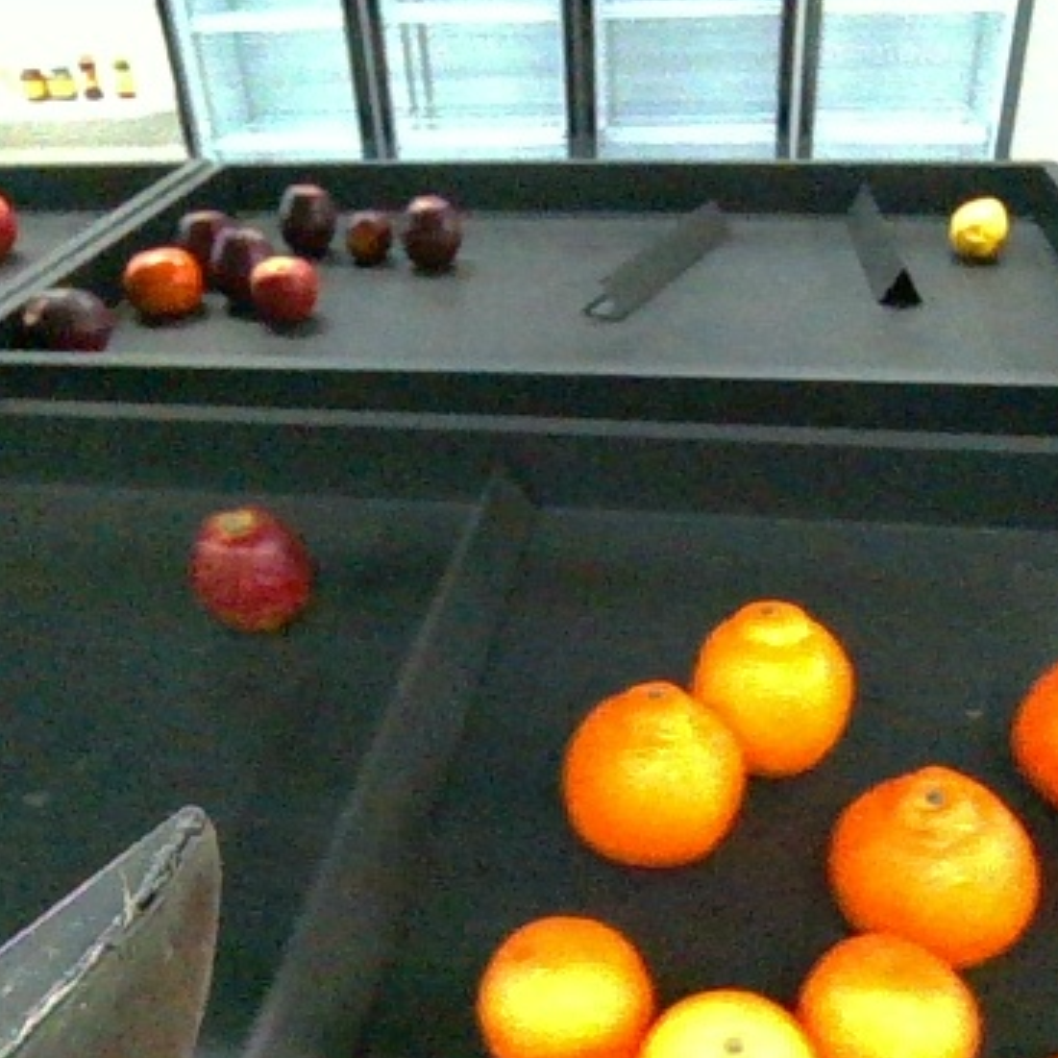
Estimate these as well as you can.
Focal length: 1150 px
[request] To grasp one of the oranges, what opening width is needed (cm)? Leave out the unit.
[reply] 9.8
[request] From the camera, how far is the oranges (cm)? Leave out the unit.
[reply] 51.8
